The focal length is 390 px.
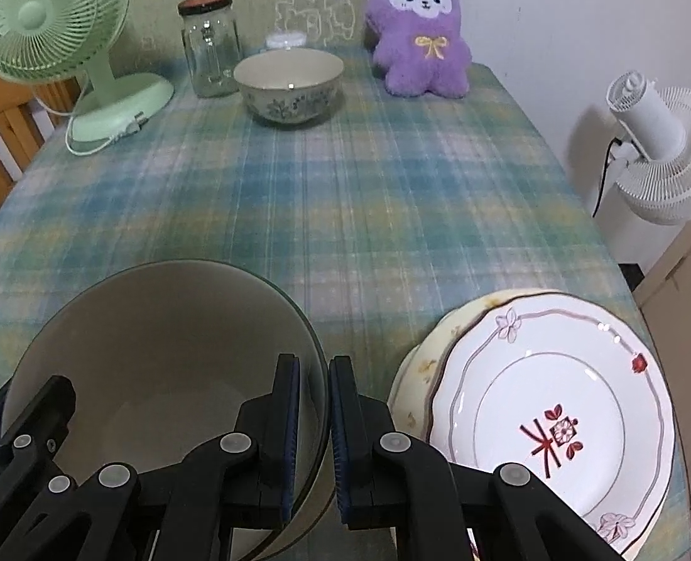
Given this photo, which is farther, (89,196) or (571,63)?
(571,63)

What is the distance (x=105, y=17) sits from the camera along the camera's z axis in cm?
28.8

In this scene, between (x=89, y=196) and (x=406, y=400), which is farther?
(x=89, y=196)

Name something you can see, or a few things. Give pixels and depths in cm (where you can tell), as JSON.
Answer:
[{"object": "white fan", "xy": [664, 154]}, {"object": "yellowish plate", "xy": [423, 367], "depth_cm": 21.8}, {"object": "smaller floral bowl", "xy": [289, 87]}, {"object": "large grey-beige bowl", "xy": [162, 354], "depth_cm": 15.4}]

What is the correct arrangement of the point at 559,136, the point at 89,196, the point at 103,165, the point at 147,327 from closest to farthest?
the point at 147,327 < the point at 89,196 < the point at 103,165 < the point at 559,136

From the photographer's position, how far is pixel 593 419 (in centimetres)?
20.7

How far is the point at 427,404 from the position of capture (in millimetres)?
199

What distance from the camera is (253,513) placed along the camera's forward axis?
2.52 inches

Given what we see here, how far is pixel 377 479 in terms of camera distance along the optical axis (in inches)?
2.88

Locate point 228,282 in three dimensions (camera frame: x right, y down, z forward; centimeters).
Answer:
(-4.4, 0.1, 14.2)

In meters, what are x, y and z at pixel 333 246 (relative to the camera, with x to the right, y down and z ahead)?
(-0.010, -0.028, 0.320)

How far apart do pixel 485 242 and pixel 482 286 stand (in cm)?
4.8

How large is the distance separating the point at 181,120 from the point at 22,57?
0.758 ft

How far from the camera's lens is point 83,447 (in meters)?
0.13

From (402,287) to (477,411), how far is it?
11.7 cm

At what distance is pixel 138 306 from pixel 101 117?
43.4 cm

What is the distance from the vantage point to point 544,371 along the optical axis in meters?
0.23

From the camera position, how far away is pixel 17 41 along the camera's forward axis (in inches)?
9.43
